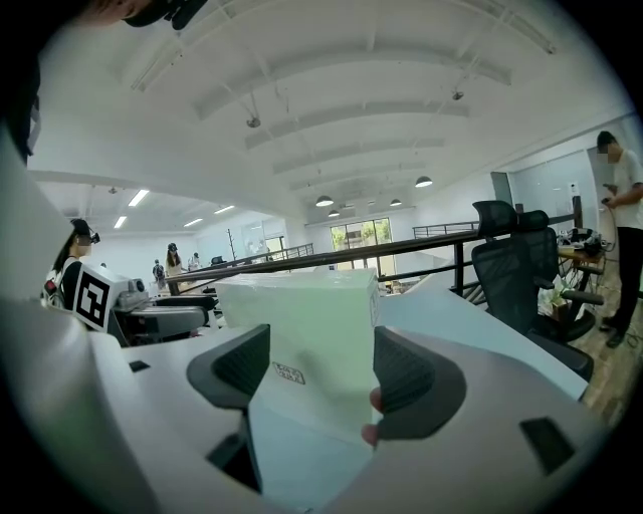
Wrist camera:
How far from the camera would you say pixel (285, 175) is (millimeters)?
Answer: 4640 millimeters
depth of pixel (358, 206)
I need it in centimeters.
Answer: 650.4 centimeters
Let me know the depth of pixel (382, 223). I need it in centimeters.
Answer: 653.7 centimeters
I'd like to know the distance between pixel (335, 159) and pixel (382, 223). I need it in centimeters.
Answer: 366.4 centimeters
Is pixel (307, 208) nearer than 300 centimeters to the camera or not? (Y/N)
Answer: N
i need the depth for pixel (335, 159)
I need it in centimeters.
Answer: 419.6 centimeters
